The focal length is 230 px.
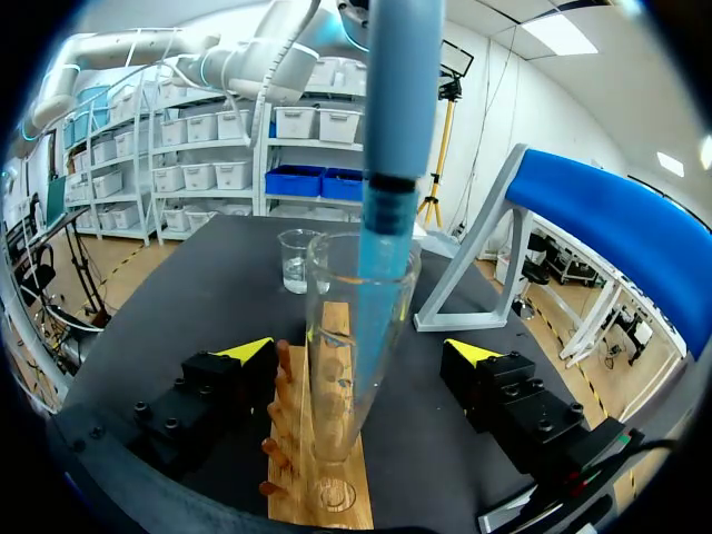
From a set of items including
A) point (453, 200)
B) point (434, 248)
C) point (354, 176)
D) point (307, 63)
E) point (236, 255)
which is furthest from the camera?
point (453, 200)

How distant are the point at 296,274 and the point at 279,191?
145.6cm

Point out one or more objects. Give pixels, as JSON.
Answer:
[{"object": "wooden rack", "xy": [323, 496]}, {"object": "pipette stand", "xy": [622, 235]}, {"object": "clear test tube", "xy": [354, 366]}, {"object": "glass beaker", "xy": [297, 261]}]

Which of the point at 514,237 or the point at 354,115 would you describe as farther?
the point at 354,115

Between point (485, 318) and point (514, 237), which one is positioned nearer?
point (514, 237)

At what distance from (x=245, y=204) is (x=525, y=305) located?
265.2 cm

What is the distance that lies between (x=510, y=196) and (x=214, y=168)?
2099mm

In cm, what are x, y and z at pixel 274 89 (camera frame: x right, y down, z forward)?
(-10.8, -21.2, 22.1)

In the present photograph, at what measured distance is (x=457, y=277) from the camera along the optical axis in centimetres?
27.3

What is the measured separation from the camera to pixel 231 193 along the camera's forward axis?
1.611 m

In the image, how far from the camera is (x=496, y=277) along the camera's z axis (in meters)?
2.061

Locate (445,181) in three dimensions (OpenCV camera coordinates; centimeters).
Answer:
(87.7, -81.0, 223.2)

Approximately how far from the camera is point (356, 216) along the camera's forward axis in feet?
6.880

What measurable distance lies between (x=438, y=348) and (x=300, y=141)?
5.227ft

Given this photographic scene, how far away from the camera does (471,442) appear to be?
165 mm

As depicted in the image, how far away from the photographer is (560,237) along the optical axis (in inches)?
49.72

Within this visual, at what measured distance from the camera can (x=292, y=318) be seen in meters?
0.303

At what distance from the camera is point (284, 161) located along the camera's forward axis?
2024 mm
